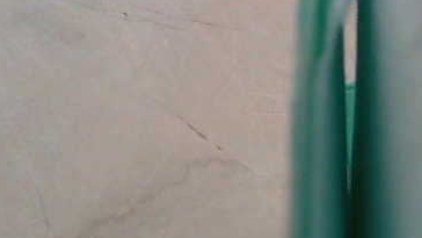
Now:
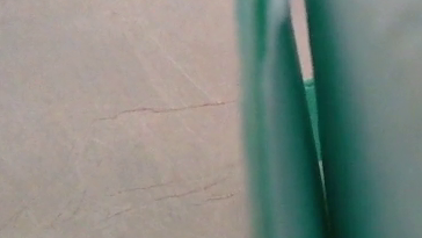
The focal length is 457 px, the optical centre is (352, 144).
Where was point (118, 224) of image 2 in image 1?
out of view
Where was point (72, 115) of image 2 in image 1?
out of view
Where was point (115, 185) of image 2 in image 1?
out of view
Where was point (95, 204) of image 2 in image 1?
out of view
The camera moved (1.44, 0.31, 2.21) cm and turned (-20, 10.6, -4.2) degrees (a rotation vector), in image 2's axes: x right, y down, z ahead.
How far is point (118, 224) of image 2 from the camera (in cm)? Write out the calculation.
Same point in image 1: out of view, so can't triangulate
Estimated depth ≈ 15.1 cm
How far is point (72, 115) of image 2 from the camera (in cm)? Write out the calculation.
Same point in image 1: out of view, so can't triangulate
Estimated depth ≈ 14.5 cm
